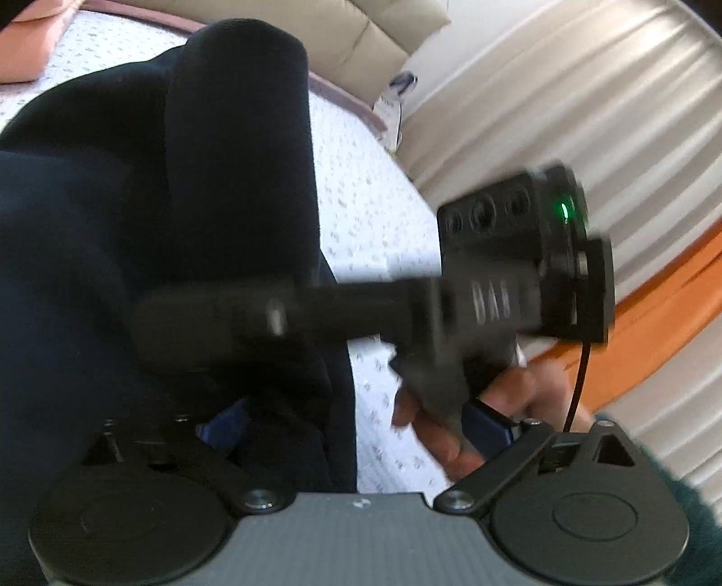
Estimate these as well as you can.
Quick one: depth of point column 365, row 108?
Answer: 109.4 centimeters
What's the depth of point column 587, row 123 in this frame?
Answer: 109.9 centimeters
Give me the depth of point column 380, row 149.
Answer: 108.0 centimeters
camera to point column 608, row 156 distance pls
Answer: 108.8 centimeters
